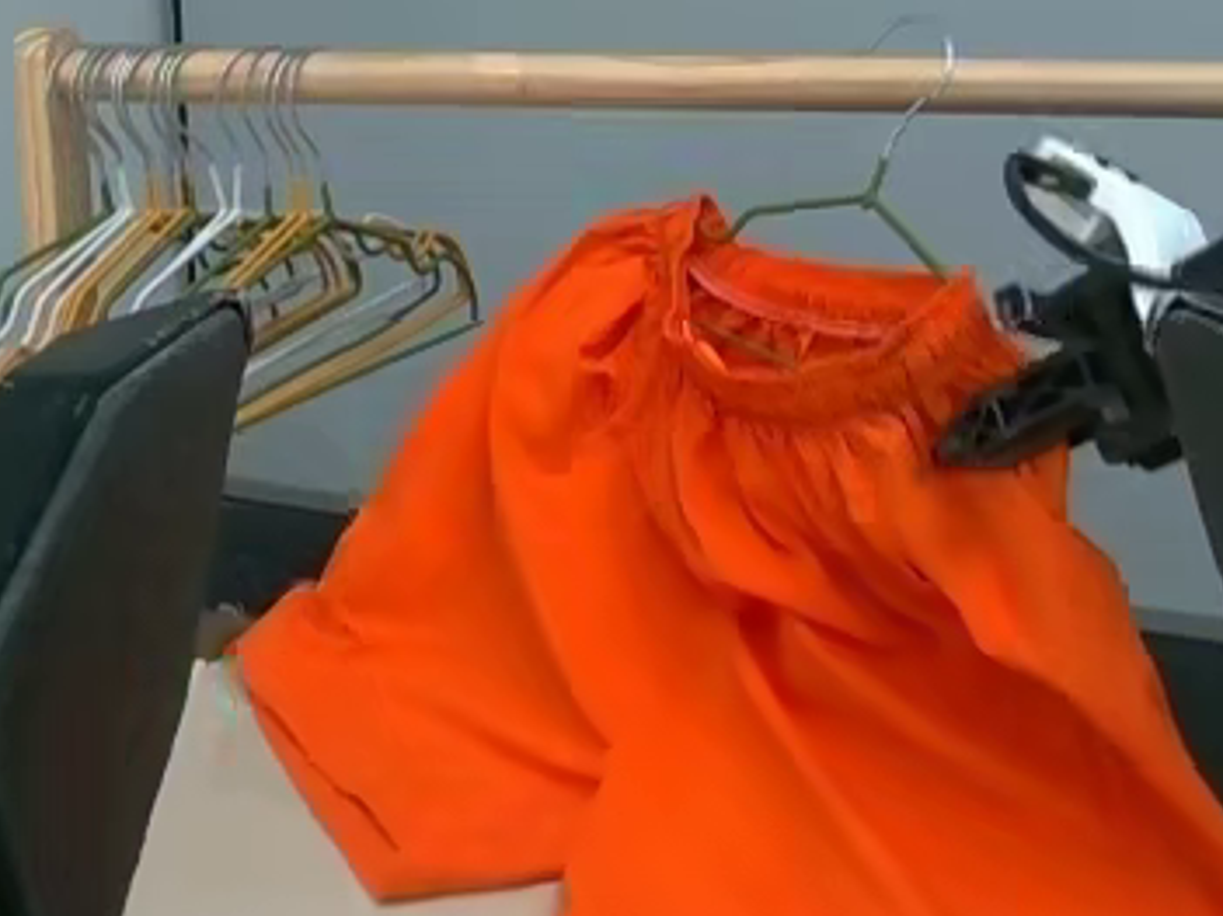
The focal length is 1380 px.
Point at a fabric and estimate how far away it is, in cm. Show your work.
Location: (667, 639)
Opposite edges: (380, 898), (1100, 554)
Size in the image = sqrt((1100 - 380)**2 + (898 - 554)**2) = 798 px
Real size ~ 30.6 cm
Distance from the camera = focal length * real size / size in the image = 1380 * 30.6 / 798 = 52.9 cm
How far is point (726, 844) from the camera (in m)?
0.527
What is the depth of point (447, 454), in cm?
64.7
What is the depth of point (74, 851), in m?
0.073
